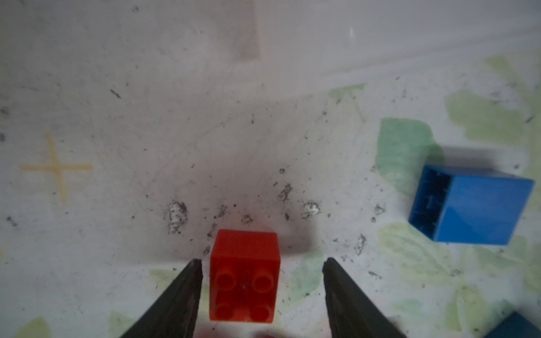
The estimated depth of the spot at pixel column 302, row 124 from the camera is 3.5 inches.
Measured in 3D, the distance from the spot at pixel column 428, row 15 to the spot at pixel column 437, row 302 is 5.8 inches.
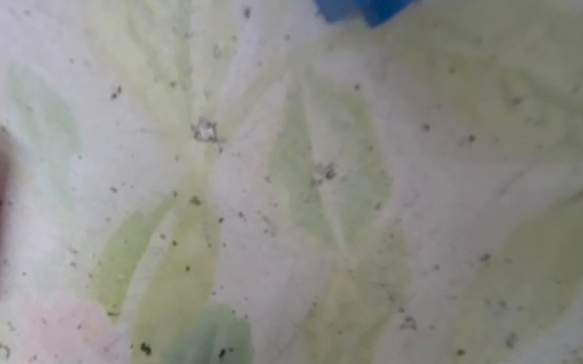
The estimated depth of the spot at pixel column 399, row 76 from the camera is 3.6 inches.
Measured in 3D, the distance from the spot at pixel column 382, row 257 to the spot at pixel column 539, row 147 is 1.5 inches.
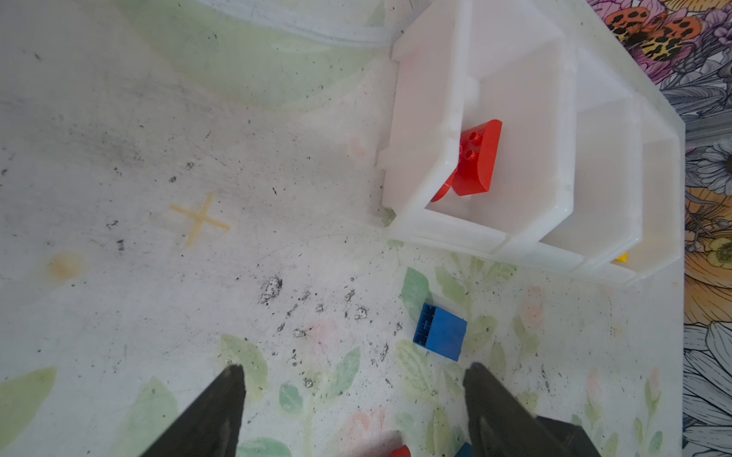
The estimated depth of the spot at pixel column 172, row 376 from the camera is 6.3 inches.
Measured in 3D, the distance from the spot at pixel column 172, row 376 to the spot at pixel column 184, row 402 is 0.6 inches.
